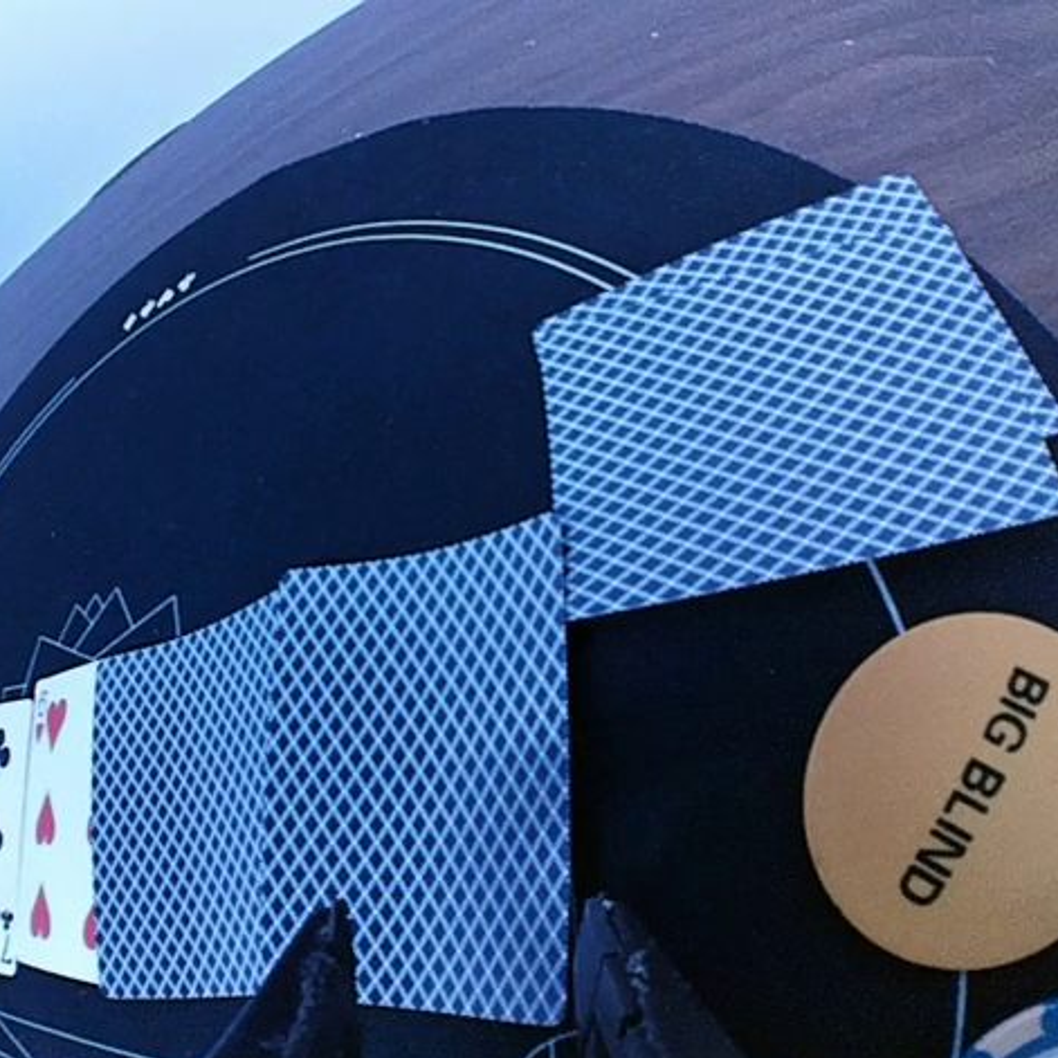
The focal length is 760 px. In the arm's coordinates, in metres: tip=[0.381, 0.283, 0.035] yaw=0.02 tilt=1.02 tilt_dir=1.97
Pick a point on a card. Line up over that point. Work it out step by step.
Card: pixel (55, 942)
Where the gripper would land: (529, 936)
Offset right in the image ≈ -0.135 m
Offset up in the image ≈ -0.012 m
Image right, in the arm's axes = (cos(yaw), sin(yaw)) = (cos(0.02), sin(0.02)) = (1.000, 0.020)
Image up, in the arm's axes = (-sin(yaw), cos(yaw)) = (-0.020, 1.000)
Move = offset right × image right + offset up × image up = -0.135 × (1.000, 0.020) + (-0.012) × (-0.020, 1.000) = (-0.135, -0.015) m
Target = tip + move = (0.381, 0.283) + (-0.135, -0.015) = (0.246, 0.268) m
Length of the move = √((-0.135)² + (-0.015)²) = 0.136 m
Already lined up (within 0.02 m)? 0.136 ≥ 0.02, so no
